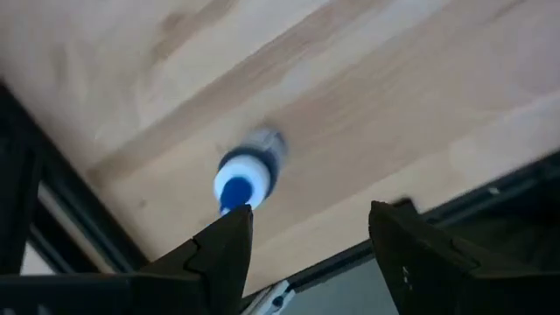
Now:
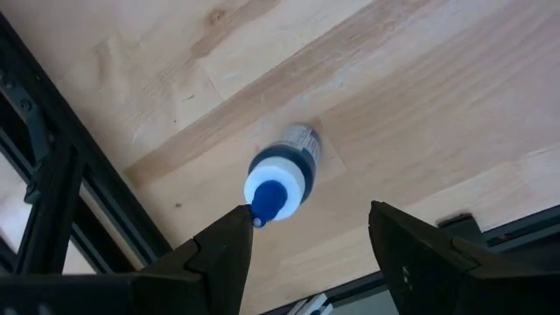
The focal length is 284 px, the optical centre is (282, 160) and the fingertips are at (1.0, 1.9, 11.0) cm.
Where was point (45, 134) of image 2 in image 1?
[1, 138]
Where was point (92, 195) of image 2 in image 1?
[52, 197]
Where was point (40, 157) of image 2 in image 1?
out of view
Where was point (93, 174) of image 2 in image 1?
[52, 176]
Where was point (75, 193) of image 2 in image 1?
[34, 196]
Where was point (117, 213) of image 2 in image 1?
[80, 213]
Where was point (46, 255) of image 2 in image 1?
[1, 255]
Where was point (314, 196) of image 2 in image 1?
[277, 189]
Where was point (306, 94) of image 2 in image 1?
[262, 94]
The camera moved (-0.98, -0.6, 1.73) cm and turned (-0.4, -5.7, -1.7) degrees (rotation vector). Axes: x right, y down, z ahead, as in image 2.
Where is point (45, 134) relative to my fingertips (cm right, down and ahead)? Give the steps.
Match in image 1: (1, 138)
Lens distortion: small
Corrected for the turn = (1, 138) rotated by (0.4, 5.7, 1.7) degrees = (53, 131)
Disparity in x = 53 - 45 = 8 px, too small to triangulate
Estimated depth: about 22.6 cm
Right of the camera: about -19.1 cm
Down from the camera: about -2.1 cm
Offset = (right, down, depth) - fingertips = (-19.1, -2.1, 22.6) - (1.0, 1.9, 11.0) = (-20.1, -4.0, 11.6) cm
Would the fingertips close on that exact spot? no
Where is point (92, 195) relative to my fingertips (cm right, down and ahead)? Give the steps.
Match in image 1: (52, 197)
Lens distortion: small
Corrected for the turn = (52, 197) rotated by (0.4, 5.7, 1.7) degrees = (95, 187)
Disparity in y = 187 - 195 = -8 px, too small to triangulate
Estimated depth: about 24.6 cm
Right of the camera: about -16.7 cm
Down from the camera: about 3.1 cm
Offset = (right, down, depth) - fingertips = (-16.7, 3.1, 24.6) - (1.0, 1.9, 11.0) = (-17.7, 1.2, 13.6) cm
Would the fingertips close on that exact spot? no
